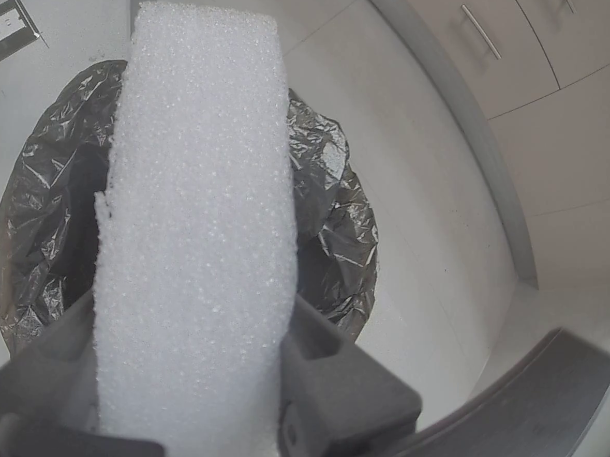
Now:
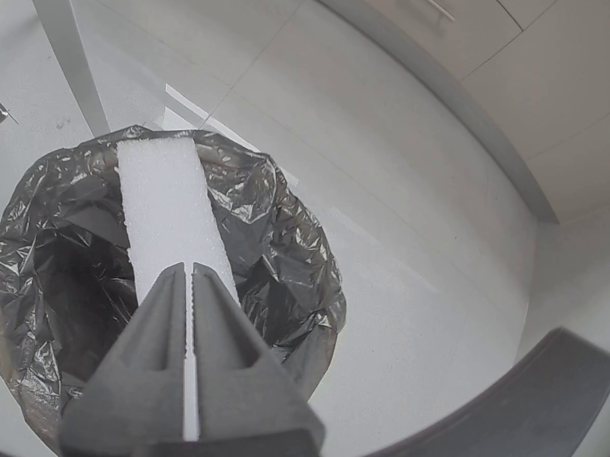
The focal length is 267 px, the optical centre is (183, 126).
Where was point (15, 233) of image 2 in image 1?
[55, 137]
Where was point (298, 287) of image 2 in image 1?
[348, 265]
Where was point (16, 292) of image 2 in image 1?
[41, 209]
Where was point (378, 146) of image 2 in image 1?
[399, 159]
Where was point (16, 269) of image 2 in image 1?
[47, 180]
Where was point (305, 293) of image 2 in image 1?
[352, 272]
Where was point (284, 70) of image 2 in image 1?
[327, 60]
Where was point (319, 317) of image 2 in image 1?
[356, 301]
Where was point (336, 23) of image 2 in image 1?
[384, 29]
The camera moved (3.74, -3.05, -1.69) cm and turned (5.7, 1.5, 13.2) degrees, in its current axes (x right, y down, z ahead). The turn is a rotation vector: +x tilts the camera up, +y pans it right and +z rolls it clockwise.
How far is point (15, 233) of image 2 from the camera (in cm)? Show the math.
Match in image 1: (55, 137)
Lens distortion: too large to triangulate
Estimated depth ≈ 13.1 cm
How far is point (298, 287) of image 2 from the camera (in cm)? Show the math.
Match in image 1: (348, 265)
Lens distortion: too large to triangulate
Estimated depth ≈ 14.4 cm
